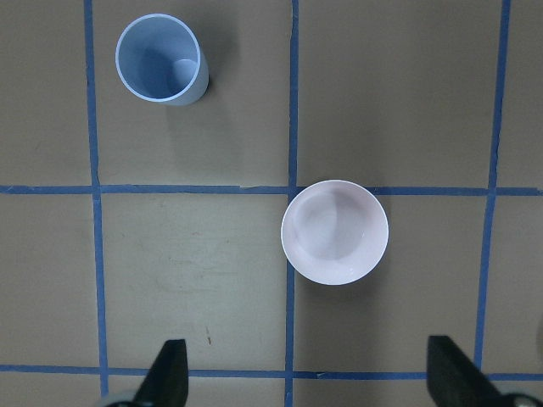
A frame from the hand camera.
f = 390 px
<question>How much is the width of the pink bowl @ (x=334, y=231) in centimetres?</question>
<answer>12.4 centimetres.</answer>
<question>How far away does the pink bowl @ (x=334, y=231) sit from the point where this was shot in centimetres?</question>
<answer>48.3 centimetres.</answer>
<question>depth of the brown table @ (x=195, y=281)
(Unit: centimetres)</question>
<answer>49.5 centimetres.</answer>
